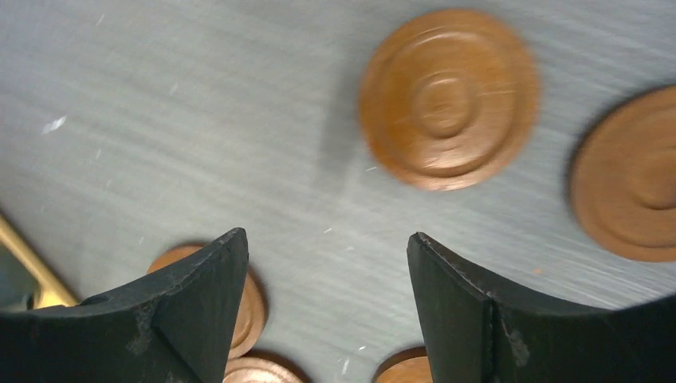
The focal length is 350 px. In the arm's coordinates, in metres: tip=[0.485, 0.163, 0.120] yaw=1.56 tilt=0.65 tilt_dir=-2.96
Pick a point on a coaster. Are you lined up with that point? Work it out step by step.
Coaster: pixel (449, 97)
Spot straight below the gripper: (350, 187)
Offset right in the picture ≈ 0.062 m
Offset up in the picture ≈ 0.061 m
Picture right, in the arm's axes = (cos(yaw), sin(yaw)) = (cos(1.56), sin(1.56)) = (0.011, 1.000)
Picture up, in the arm's axes = (-sin(yaw), cos(yaw)) = (-1.000, 0.011)
Move = offset right * picture right + offset up * picture up = 0.062 * (0.011, 1.000) + 0.061 * (-1.000, 0.011) = (-0.060, 0.063) m
New position = tip + move = (0.485, 0.163) + (-0.060, 0.063) = (0.425, 0.226) m
Length of the move = sqrt((-0.060)^2 + 0.063^2) = 0.087 m
Lined up (within 0.02 m)? 0.087 >= 0.02, so no
